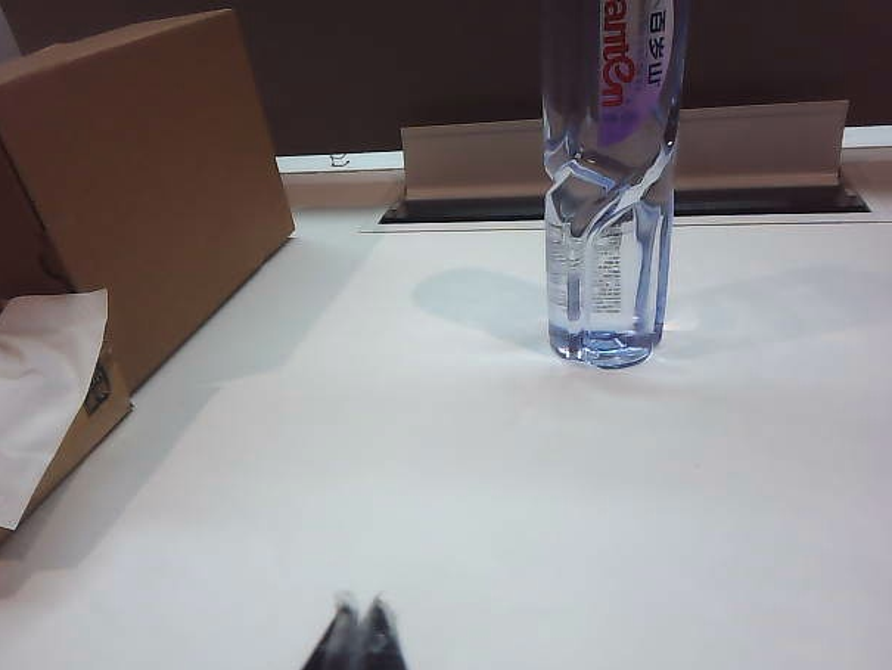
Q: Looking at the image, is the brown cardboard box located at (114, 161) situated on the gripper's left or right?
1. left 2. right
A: 1. left
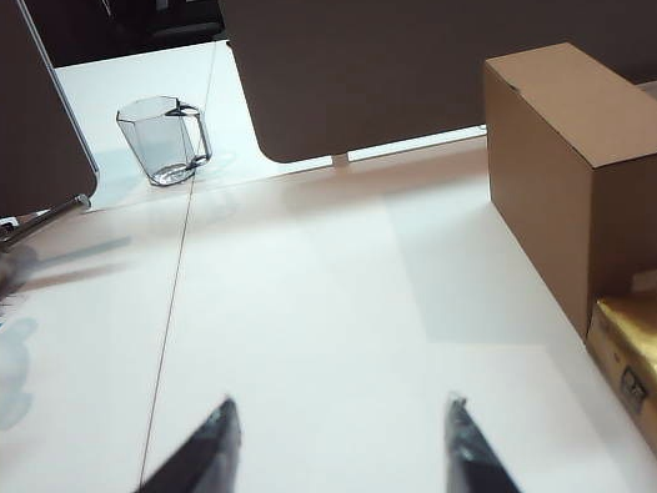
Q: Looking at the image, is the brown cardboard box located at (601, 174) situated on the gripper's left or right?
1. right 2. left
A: 1. right
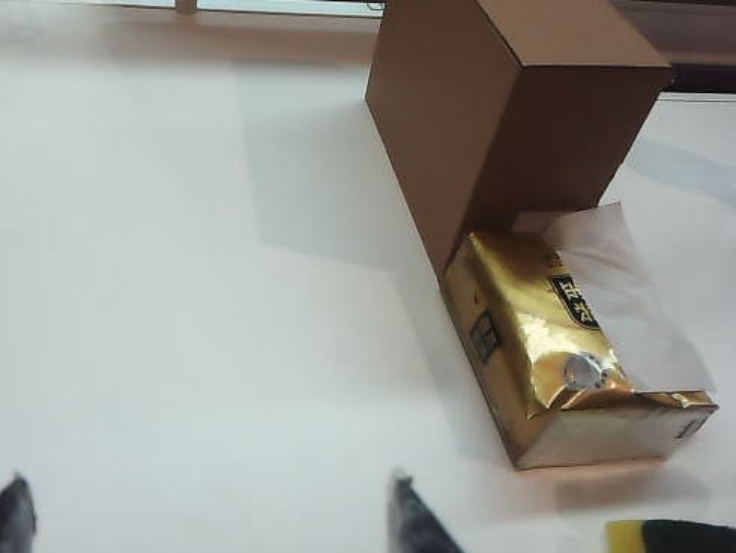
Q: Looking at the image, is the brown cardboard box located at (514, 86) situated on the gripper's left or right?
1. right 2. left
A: 1. right
